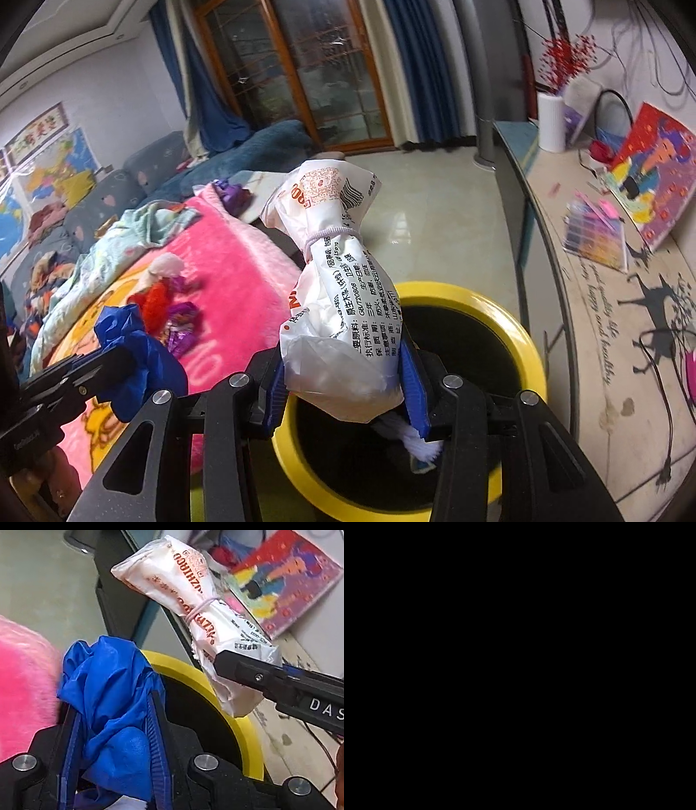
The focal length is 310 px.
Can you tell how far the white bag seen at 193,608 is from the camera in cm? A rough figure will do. 24
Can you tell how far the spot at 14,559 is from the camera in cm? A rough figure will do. 140
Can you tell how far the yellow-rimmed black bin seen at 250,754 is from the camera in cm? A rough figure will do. 37
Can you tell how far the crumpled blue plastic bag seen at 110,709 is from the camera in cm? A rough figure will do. 11
